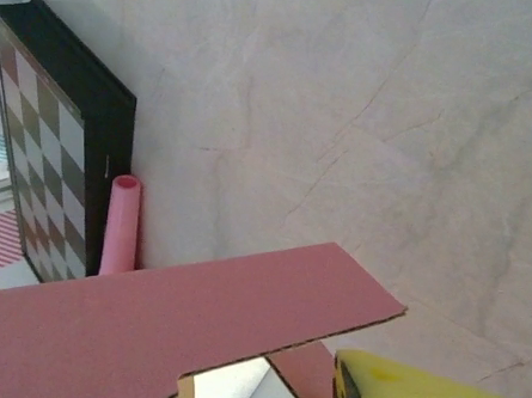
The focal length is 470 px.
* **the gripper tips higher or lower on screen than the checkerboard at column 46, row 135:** lower
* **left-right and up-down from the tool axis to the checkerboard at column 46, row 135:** left: 0.180m, down: 0.056m
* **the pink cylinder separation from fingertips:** 0.318m
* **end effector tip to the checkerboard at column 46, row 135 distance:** 0.362m
